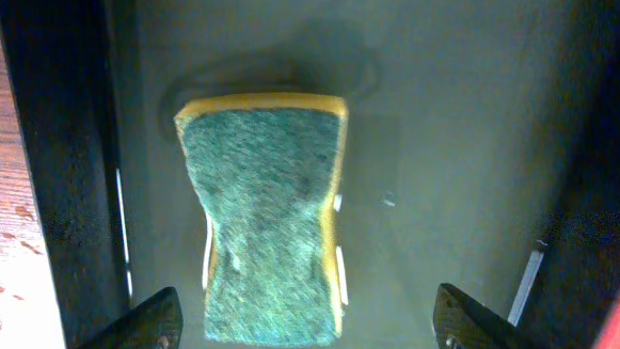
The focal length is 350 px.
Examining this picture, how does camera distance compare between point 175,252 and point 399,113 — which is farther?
point 175,252

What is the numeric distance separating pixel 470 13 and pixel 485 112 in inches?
1.38

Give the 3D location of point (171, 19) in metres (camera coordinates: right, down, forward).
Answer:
(-0.049, -0.055, 0.123)

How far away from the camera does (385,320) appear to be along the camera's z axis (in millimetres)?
159

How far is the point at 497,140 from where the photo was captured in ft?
0.430

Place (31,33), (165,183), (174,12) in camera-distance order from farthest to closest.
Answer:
(165,183)
(174,12)
(31,33)

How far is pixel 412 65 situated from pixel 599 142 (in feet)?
0.236

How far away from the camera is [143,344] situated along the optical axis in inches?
2.88

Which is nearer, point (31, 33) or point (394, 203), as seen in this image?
point (31, 33)

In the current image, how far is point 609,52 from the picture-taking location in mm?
119

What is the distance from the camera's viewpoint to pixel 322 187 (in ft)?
0.368

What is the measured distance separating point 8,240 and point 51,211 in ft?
0.253

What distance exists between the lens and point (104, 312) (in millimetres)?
141

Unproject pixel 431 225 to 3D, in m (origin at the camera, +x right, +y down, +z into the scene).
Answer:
(0.051, 0.021, 0.143)

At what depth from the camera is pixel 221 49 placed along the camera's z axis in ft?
0.412

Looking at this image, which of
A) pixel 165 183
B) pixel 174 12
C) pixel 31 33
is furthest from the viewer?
pixel 165 183

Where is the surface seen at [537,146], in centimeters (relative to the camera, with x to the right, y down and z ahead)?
(8.7, -1.1, 13.1)

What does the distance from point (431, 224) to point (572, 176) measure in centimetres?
5.5

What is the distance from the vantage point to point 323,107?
0.108 m

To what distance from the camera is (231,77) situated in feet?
0.422

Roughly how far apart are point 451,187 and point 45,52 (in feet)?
0.476

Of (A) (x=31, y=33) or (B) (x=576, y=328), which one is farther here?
(B) (x=576, y=328)

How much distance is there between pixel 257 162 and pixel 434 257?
89 mm
